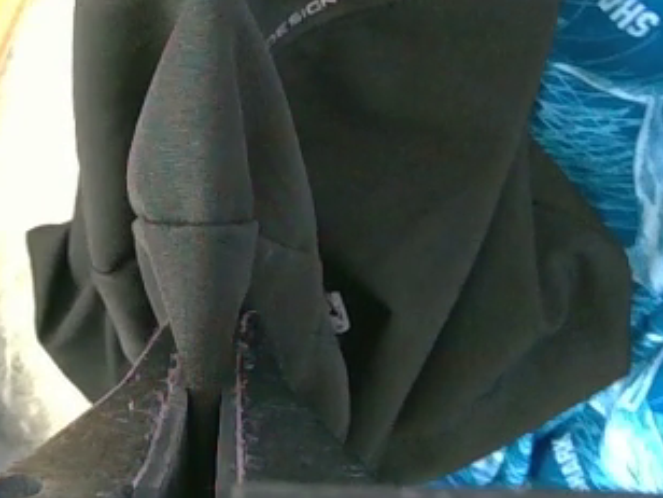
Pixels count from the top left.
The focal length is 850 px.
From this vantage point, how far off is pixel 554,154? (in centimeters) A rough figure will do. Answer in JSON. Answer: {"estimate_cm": 26}
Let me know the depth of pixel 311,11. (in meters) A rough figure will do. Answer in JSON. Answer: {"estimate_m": 0.17}
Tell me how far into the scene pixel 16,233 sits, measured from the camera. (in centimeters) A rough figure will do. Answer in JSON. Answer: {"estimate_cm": 53}
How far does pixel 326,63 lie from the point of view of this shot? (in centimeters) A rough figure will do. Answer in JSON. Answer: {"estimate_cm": 18}
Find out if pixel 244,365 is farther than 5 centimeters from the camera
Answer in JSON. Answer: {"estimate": true}
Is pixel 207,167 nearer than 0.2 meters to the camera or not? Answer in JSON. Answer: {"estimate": true}
